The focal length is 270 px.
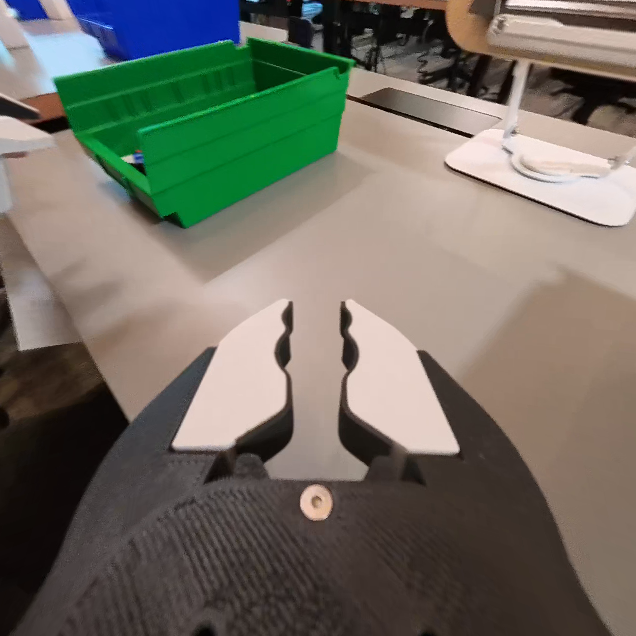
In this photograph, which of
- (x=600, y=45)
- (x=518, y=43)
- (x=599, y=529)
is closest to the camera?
(x=599, y=529)

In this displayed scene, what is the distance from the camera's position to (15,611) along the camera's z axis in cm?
18.9

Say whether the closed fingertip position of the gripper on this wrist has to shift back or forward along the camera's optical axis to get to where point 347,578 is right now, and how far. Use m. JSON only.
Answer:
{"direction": "back", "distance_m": 0.104}

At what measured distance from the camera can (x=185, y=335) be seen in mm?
226

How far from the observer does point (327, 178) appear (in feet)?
1.21

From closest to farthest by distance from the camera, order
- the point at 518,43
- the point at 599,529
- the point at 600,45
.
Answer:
1. the point at 599,529
2. the point at 600,45
3. the point at 518,43

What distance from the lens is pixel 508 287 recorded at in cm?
25.4

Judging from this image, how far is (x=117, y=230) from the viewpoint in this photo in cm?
30.6

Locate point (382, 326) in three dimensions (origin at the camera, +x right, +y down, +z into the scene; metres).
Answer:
(0.026, 0.003, 0.108)

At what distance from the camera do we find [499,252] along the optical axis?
282 mm

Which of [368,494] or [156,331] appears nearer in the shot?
[368,494]

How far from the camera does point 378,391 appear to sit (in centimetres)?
7.9

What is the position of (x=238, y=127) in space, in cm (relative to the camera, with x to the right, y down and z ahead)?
(-8.1, -19.5, 27.4)

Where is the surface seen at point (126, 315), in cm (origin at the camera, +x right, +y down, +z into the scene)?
(-17.1, -0.3, 23.9)

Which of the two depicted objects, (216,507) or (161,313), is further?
(161,313)

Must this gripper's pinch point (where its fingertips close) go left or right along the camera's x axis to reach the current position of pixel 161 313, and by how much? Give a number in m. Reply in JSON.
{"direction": "left", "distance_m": 0.140}

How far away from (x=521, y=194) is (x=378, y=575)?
0.43 meters

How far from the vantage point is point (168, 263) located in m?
0.28

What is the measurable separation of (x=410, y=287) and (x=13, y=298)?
87.6 centimetres

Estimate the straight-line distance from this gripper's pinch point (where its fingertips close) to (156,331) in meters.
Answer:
0.16

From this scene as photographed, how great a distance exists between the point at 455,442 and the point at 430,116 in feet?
1.99

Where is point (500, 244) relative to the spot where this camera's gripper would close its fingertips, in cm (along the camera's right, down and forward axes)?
(19.7, -7.2, 14.3)

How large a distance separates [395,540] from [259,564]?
0.075 ft

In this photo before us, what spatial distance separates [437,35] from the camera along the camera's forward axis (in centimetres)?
135.9

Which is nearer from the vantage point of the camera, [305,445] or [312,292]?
[305,445]

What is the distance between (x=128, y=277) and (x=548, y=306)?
0.40m

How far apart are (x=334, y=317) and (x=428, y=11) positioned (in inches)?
78.23
